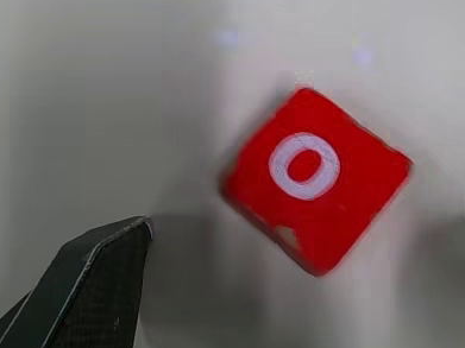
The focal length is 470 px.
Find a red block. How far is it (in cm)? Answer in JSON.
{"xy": [313, 178], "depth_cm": 9.9}
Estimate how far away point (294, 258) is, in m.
0.103
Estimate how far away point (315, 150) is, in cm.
10.0
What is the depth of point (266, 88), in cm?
11.4
